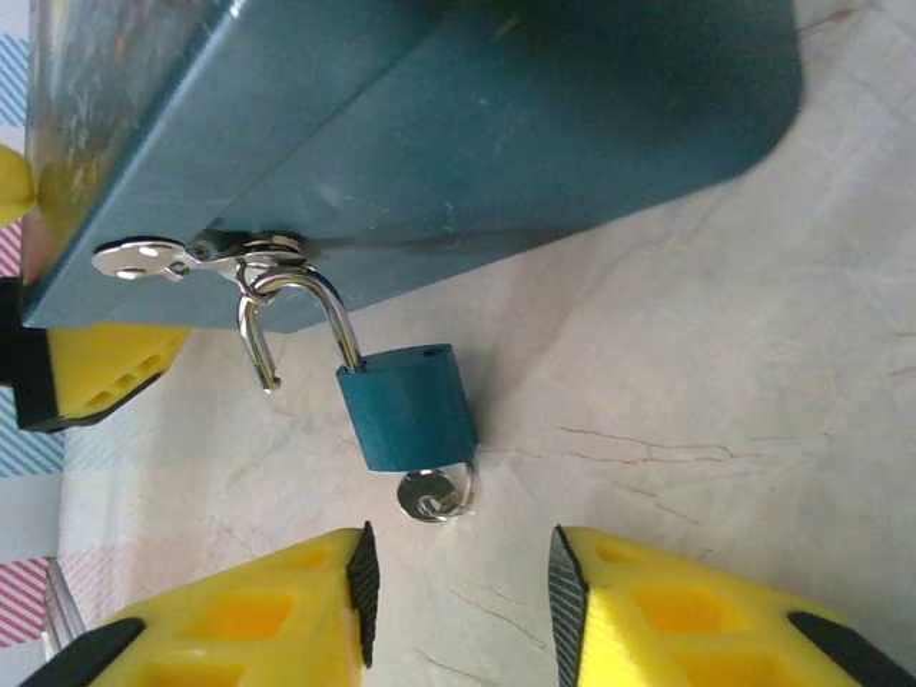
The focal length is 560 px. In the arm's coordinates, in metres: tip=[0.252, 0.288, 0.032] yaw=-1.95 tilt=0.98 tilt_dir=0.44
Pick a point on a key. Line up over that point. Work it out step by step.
Key: at (432, 497)
Where the gripper would land: (547, 537)
Error right in the picture ≈ -0.029 m
Error up in the picture ≈ 0.006 m
Picture right, in the arm's axes = (cos(yaw), sin(yaw)) = (cos(-1.95), sin(-1.95)) = (-0.370, -0.929)
Picture up, in the arm's axes = (-sin(yaw), cos(yaw)) = (0.929, -0.370)
Move = error right × picture right + error up × picture up = -0.029 × (-0.370, -0.929) + 0.006 × (0.929, -0.370) = (0.016, 0.025) m
Goal = tip + move = (0.252, 0.288) + (0.016, 0.025) = (0.268, 0.313) m
Length of the move = √(0.016² + 0.025²) = 0.030 m
Lined up already (within 0.02 m)? 0.030 ≥ 0.02, so no
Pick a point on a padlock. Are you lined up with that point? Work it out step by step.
Padlock: at (408, 411)
Where the gripper would land: (547, 537)
Error right in the picture ≈ -0.019 m
Error up in the picture ≈ 0.025 m
Picture right, in the arm's axes = (cos(yaw), sin(yaw)) = (cos(-1.95), sin(-1.95)) = (-0.370, -0.929)
Picture up, in the arm's axes = (-sin(yaw), cos(yaw)) = (0.929, -0.370)
Move = error right × picture right + error up × picture up = -0.019 × (-0.370, -0.929) + 0.025 × (0.929, -0.370) = (0.030, 0.008) m
Goal = tip + move = (0.252, 0.288) + (0.030, 0.008) = (0.282, 0.296) m
Length of the move = √(0.030² + 0.008²) = 0.031 m
Lined up (within 0.02 m)? 0.031 ≥ 0.02, so no
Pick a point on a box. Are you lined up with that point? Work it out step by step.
Box: at (471, 129)
Where the gripper would land: (547, 537)
Error right in the picture ≈ 0.026 m (as if seen from straight overhead; perspective puts the point's pixel left of the landing spot)
Error up in the picture ≈ 0.057 m
Picture right, in the arm's axes = (cos(yaw), sin(yaw)) = (cos(-1.95), sin(-1.95)) = (-0.370, -0.929)
Picture up, in the arm's axes = (-sin(yaw), cos(yaw)) = (0.929, -0.370)
Move = error right × picture right + error up × picture up = 0.026 × (-0.370, -0.929) + 0.057 × (0.929, -0.370) = (0.043, -0.045) m
Goal = tip + move = (0.252, 0.288) + (0.043, -0.045) = (0.295, 0.243) m
Length of the move = √(0.043² + (-0.045)²) = 0.062 m
Lined up (within 0.02 m)? 0.062 ≥ 0.02, so no
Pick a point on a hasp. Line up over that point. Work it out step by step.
Hasp: at (201, 256)
Where the gripper would land: (547, 537)
Error right in the picture ≈ -0.029 m
Error up in the picture ≈ 0.052 m
Picture right, in the arm's axes = (cos(yaw), sin(yaw)) = (cos(-1.95), sin(-1.95)) = (-0.370, -0.929)
Picture up, in the arm's axes = (-sin(yaw), cos(yaw)) = (0.929, -0.370)
Move = error right × picture right + error up × picture up = -0.029 × (-0.370, -0.929) + 0.052 × (0.929, -0.370) = (0.059, 0.008) m
Goal = tip + move = (0.252, 0.288) + (0.059, 0.008) = (0.311, 0.296) m
Length of the move = √(0.059² + 0.008²) = 0.060 m
Lined up already (within 0.02 m)? 0.060 ≥ 0.02, so no
